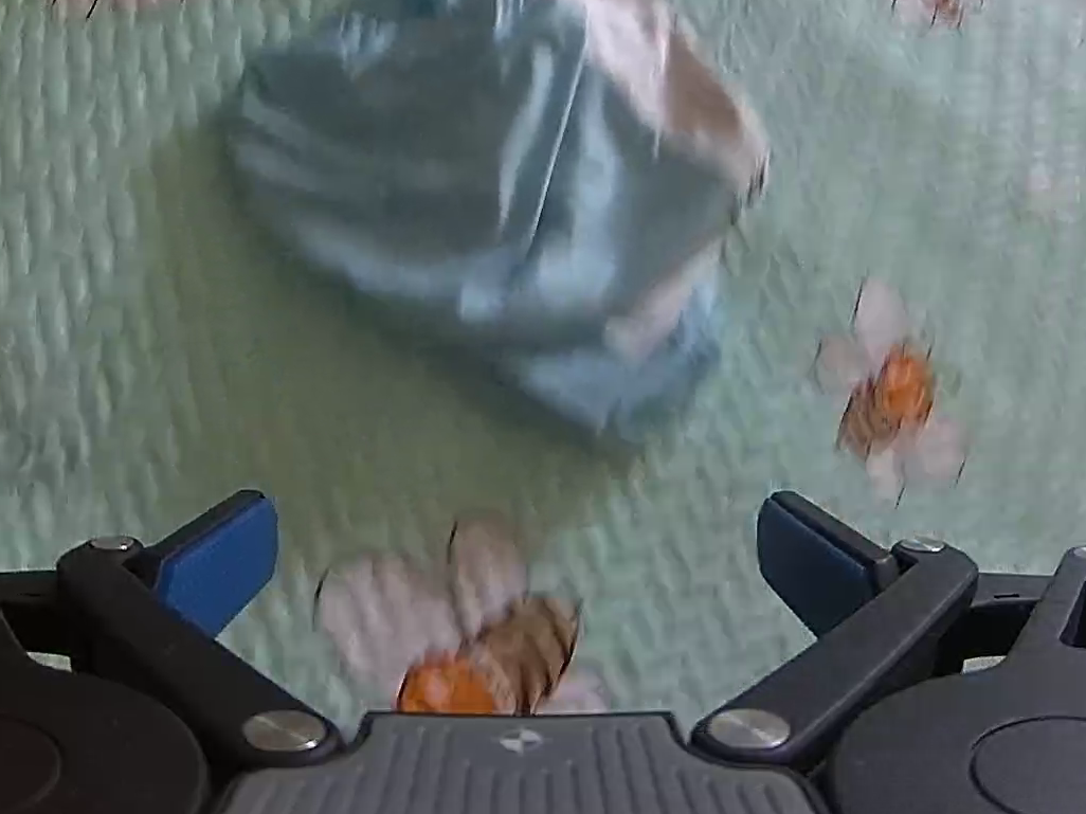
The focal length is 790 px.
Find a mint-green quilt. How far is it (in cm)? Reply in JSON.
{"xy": [1024, 90], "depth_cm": 59.5}
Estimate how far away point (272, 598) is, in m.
0.359
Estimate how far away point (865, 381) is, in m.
0.472
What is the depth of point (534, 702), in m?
0.376
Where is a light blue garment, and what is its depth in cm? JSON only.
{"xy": [441, 152], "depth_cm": 39.6}
